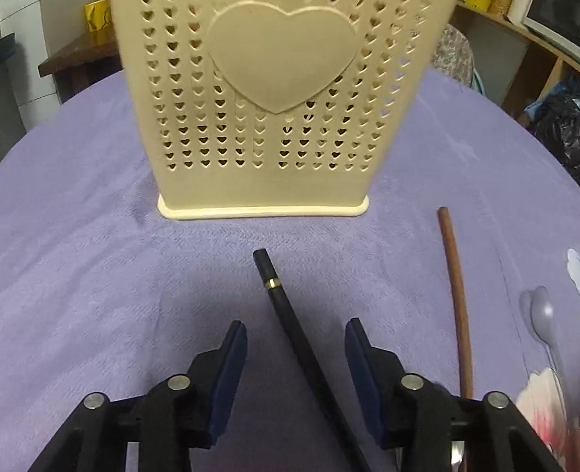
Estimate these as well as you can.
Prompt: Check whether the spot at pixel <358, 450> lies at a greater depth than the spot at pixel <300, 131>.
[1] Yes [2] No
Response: [2] No

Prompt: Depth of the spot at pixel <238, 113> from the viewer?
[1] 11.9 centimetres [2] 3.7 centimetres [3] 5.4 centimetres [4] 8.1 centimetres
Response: [1] 11.9 centimetres

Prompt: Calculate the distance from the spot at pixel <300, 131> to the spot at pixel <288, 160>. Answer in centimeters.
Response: 1.9 centimetres

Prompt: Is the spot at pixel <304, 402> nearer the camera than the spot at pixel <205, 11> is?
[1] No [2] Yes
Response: [1] No

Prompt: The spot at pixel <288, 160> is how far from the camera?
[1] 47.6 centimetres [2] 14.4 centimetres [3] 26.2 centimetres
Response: [2] 14.4 centimetres

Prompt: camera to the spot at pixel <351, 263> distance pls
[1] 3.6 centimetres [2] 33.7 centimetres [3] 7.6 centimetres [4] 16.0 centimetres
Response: [4] 16.0 centimetres

